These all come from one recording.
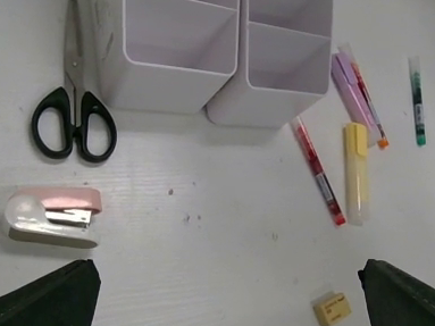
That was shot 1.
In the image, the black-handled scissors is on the left.
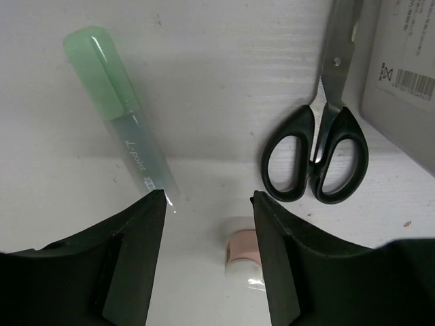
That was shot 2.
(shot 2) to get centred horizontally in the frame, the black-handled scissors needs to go left.
